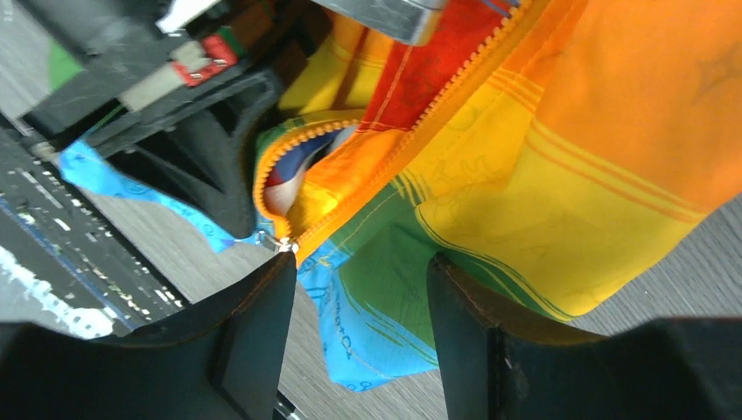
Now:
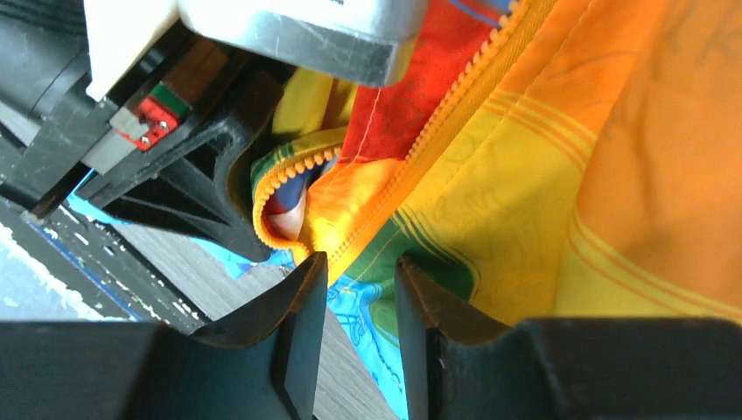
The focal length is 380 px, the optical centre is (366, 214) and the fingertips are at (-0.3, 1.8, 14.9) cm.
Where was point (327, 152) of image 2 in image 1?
[336, 123]
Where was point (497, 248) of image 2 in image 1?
[483, 205]
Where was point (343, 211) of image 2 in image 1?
[344, 182]
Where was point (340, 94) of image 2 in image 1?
[351, 78]
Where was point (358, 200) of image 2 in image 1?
[360, 171]
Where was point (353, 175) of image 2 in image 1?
[361, 148]
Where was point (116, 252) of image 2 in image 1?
[100, 238]
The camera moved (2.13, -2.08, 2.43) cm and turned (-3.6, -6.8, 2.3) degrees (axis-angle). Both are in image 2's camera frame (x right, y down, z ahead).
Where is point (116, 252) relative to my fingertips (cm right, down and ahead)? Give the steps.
In image 1: (100, 238)
Lens distortion: small
Corrected for the turn = (100, 238) rotated by (3.6, 6.8, -2.3) degrees = (164, 222)
Shift in x = 164 − 116 = 48 px
Pixels from centre = 164 − 366 = -202 px
Depth = (focal length × move right − pixels from centre × move ahead) / shift = (380 × 2.13 − (-202) × 2.43) / 48 = (809.4 − (-490.86)) / 48 = 1300.26 / 48 = 27.1 cm
Right of the camera ≈ -18.0 cm
Down from the camera ≈ 2.7 cm
Offset = (right, down, depth) − fingertips = (-18.0, 2.7, 27.1) − (-0.3, 1.8, 14.9) = (-17.7, 0.9, 12.2) cm
Between the fingers? no
